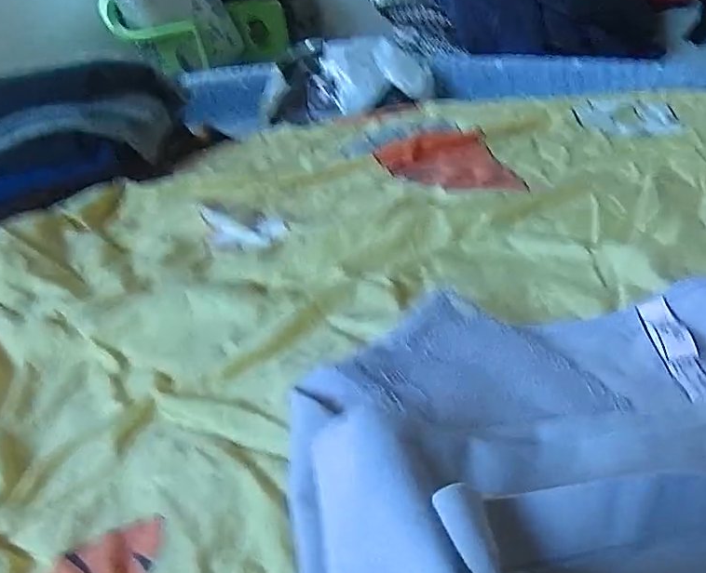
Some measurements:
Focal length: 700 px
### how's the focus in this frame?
Soft and a bit blurry

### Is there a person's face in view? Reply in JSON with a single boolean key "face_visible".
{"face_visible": false}

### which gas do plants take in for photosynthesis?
Carbon dioxide

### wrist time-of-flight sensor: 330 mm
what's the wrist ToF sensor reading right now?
The wrist time-of-flight sensor reads 330 mm.

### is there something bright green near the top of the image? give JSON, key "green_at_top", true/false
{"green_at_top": true}

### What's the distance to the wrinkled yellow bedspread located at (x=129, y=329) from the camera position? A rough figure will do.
roughly 13 inches

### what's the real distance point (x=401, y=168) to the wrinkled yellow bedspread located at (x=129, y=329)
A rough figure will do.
roughly 9 inches

